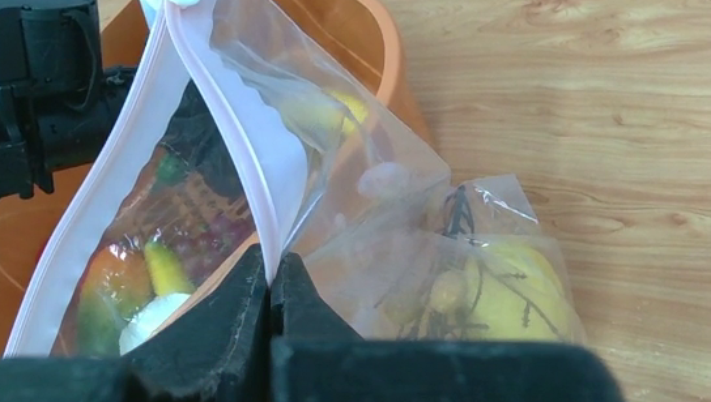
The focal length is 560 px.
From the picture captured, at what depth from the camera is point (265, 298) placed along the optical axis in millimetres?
109

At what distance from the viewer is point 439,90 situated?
49.4 centimetres

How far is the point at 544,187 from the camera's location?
42.8cm

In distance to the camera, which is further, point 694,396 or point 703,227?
point 703,227

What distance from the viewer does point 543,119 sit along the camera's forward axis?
44.9 cm

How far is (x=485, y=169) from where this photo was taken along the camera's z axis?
0.451 meters

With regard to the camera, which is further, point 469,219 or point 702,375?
point 469,219

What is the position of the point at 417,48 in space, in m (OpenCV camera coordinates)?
(0.056, -0.140, 0.521)

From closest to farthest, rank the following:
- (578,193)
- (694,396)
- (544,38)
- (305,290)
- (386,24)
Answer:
(305,290), (386,24), (694,396), (578,193), (544,38)

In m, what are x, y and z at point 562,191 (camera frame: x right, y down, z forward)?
(0.148, -0.007, 0.422)

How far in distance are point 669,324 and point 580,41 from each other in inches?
8.85

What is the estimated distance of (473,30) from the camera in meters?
0.505

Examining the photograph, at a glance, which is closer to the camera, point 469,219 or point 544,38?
point 469,219

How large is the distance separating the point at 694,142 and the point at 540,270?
139mm

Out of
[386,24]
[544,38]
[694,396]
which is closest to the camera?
[386,24]

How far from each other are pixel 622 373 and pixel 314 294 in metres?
0.322

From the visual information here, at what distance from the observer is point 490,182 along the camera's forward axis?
0.426 m

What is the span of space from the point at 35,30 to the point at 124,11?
0.517ft

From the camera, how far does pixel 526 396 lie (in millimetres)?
33

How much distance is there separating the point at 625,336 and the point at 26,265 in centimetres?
48.3

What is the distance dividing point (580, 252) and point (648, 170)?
0.241 feet

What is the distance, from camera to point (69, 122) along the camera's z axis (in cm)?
33.5

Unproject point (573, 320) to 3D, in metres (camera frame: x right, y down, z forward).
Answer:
(0.137, 0.076, 0.372)
